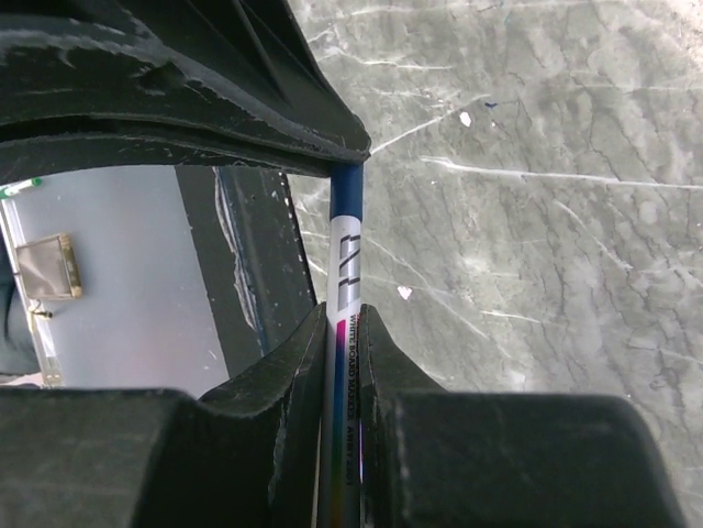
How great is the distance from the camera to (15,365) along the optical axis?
744mm

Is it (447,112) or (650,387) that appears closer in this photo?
(650,387)

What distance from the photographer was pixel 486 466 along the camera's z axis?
0.100 ft

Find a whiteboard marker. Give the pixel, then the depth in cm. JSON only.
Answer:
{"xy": [348, 253], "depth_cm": 13.2}

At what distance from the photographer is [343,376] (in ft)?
0.377

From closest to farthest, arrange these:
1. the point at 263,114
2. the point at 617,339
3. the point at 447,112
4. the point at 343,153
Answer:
the point at 263,114 < the point at 343,153 < the point at 617,339 < the point at 447,112

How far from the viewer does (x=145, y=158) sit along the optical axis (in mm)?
107

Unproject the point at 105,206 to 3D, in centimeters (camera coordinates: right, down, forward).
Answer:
(-26.6, -5.8, 44.8)

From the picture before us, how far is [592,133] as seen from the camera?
0.198m

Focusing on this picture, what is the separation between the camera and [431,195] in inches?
9.76

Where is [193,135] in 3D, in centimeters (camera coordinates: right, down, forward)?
(-4.1, -3.1, 10.7)

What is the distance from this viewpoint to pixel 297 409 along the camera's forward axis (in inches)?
3.01

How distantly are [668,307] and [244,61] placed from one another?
0.202m

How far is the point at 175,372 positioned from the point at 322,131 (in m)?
0.376

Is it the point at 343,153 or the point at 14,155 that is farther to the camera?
the point at 343,153

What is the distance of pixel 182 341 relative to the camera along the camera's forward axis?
41.0cm

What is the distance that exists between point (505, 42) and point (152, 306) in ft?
1.269

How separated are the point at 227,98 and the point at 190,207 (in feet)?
0.961
